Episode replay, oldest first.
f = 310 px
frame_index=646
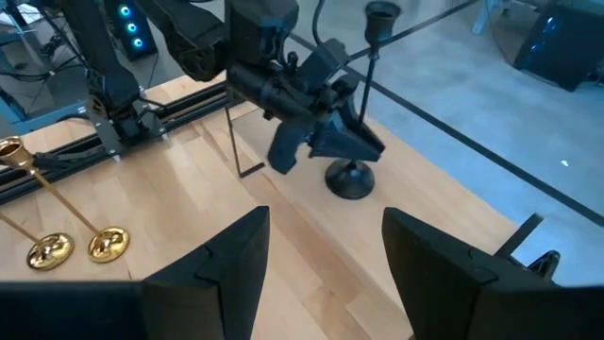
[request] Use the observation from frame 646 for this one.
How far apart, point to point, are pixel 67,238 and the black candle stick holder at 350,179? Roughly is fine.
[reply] roughly 0.50 m
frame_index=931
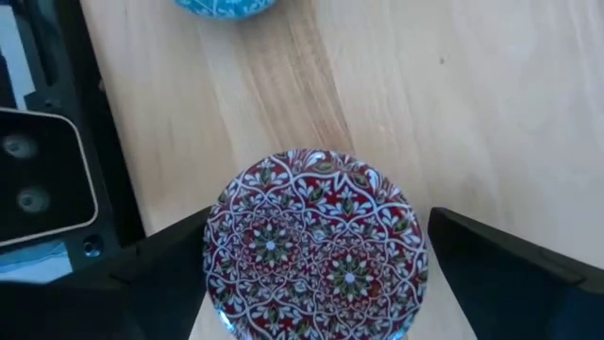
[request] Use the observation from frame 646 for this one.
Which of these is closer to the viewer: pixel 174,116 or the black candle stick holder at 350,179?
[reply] Looks like the black candle stick holder at 350,179.
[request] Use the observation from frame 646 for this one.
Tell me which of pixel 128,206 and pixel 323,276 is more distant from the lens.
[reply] Pixel 128,206 is deeper.
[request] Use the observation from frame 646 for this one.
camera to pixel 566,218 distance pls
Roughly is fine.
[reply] I'd say 1.53 m.
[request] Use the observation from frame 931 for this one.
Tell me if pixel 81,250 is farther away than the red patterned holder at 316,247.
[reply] yes
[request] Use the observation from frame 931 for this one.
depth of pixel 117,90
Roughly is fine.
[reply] Estimated at 0.13 m.
